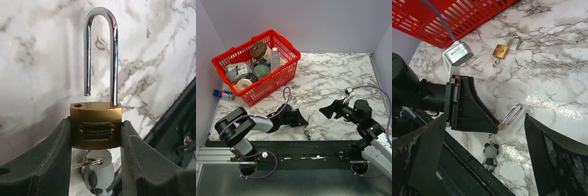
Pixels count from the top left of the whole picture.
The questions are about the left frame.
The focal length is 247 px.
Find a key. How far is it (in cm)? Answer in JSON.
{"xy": [86, 162], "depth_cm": 17.9}
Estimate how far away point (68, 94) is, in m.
0.16
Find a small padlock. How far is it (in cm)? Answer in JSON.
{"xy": [97, 125], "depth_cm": 14.2}
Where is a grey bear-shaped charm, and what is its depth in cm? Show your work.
Location: (98, 178)
Edges: (85, 183), (113, 165)
Apparent size = √((113 - 85)² + (183 - 165)²) = 33 px
Physical size ≈ 2.4 cm
Distance from the camera = focal length × physical size / apparent size = 247 × 2.4 / 33 = 18.0 cm
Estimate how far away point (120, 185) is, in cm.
25.2
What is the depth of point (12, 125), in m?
0.13
